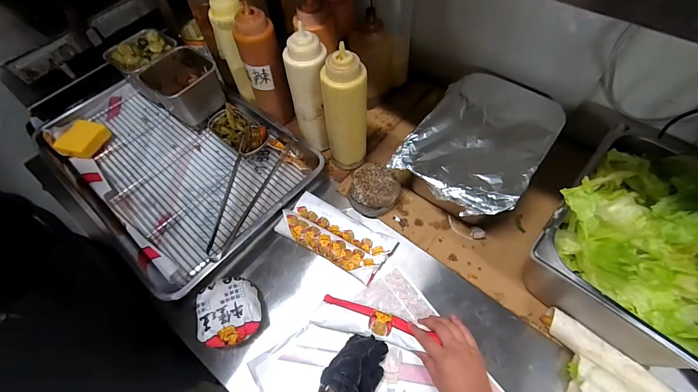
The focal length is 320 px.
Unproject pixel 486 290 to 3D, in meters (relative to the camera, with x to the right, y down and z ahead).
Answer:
(0.236, 0.164, 0.550)

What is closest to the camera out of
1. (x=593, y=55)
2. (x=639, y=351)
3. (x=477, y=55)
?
(x=639, y=351)

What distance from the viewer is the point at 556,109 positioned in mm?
613

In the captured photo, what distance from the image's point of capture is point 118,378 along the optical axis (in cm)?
52.6

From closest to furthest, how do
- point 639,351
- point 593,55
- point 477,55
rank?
point 639,351 < point 593,55 < point 477,55

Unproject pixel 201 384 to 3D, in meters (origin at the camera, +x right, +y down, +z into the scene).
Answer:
(-0.324, 0.412, 0.698)

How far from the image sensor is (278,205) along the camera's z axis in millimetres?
600

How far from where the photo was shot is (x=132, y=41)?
2.510 feet

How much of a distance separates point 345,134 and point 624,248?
1.462 feet

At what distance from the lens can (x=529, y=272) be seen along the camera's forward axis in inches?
21.66

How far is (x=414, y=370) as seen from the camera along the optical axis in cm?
49.2

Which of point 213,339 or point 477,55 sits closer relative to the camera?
point 213,339

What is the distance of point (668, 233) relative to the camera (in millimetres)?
453

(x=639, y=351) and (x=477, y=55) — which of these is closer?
(x=639, y=351)

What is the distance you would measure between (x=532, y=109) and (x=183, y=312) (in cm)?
72.7

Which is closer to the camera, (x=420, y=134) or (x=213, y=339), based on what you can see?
(x=213, y=339)

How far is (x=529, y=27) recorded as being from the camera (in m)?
0.634

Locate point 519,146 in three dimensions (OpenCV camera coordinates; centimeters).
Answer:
(30.9, -8.9, 57.6)

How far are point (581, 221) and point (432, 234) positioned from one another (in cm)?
23.2

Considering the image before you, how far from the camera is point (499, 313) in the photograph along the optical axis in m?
0.531

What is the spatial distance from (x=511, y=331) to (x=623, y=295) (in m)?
0.163

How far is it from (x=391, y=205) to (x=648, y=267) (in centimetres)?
38.9

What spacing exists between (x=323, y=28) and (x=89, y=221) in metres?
0.583
